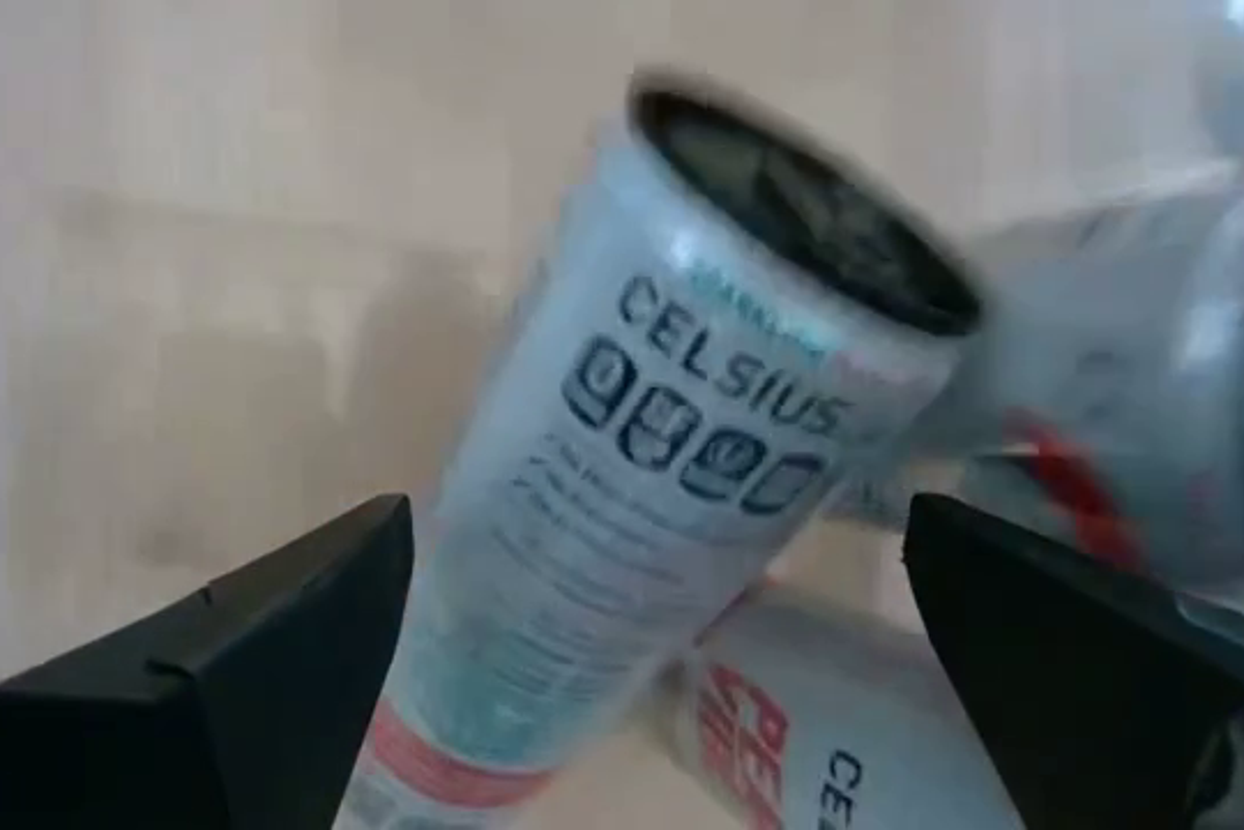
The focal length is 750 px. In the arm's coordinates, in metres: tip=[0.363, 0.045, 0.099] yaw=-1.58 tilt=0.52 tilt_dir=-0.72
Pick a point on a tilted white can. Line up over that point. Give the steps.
Tilted white can: at (666, 464)
Spot straight below the gripper: (665, 537)
Error right in the picture ≈ -0.007 m
Error up in the picture ≈ 0.011 m
Picture right, in the arm's axes = (cos(yaw), sin(yaw)) = (cos(-1.58), sin(-1.58)) = (-0.009, -1.000)
Picture up, in the arm's axes = (-sin(yaw), cos(yaw)) = (1.000, -0.009)
Move = error right * picture right + error up * picture up = -0.007 * (-0.009, -1.000) + 0.011 * (1.000, -0.009) = (0.011, 0.007) m
Target = tip + move = (0.363, 0.045) + (0.011, 0.007) = (0.374, 0.052) m
Length of the move = sqrt(0.011^2 + 0.007^2) = 0.013 m
Already lined up (within 0.02 m)? 0.013 < 0.02, so yes
